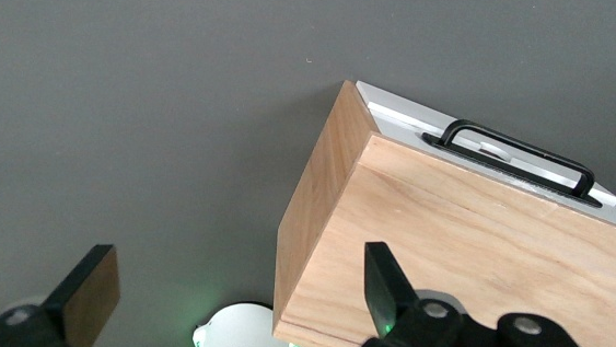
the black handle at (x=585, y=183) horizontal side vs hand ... Right.
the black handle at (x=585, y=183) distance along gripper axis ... 269 millimeters.
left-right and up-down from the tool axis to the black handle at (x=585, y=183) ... Right 338 millimeters, down 37 millimeters.
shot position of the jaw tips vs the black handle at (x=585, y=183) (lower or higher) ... Lower.
